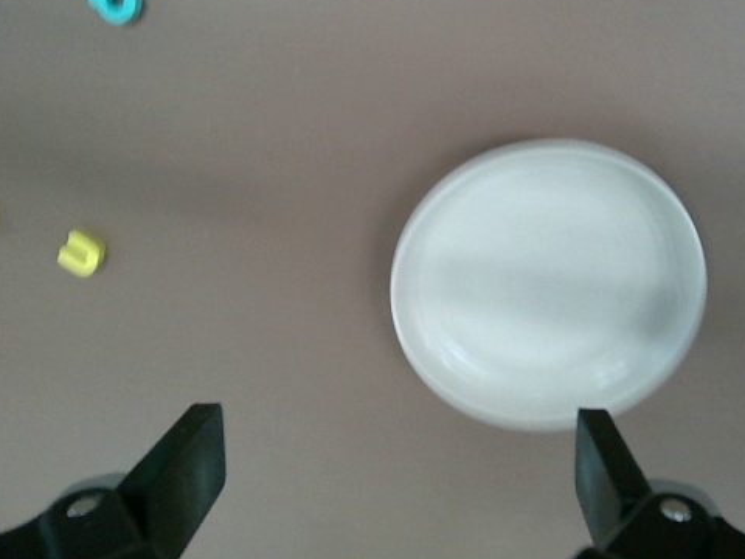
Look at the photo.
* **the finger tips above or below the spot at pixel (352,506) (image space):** above
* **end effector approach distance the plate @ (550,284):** 9.2 in
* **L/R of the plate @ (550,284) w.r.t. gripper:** right
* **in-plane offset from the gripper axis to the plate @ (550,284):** right by 3.3 in, then down by 0.9 in
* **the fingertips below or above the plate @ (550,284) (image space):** below
